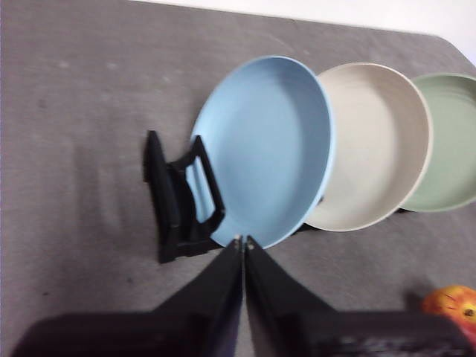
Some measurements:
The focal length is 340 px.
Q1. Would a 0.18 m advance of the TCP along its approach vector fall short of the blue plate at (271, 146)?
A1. yes

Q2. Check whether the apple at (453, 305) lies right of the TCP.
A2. yes

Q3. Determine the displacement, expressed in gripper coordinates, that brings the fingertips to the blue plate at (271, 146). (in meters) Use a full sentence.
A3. Shift 0.030 m to the right, 0.023 m down and 0.240 m forward.

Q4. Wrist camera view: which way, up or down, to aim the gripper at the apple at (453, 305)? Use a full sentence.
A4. Per the wrist feed, pointing the jaws at the apple at (453, 305) needs a move down.

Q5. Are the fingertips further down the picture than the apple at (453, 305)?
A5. No.

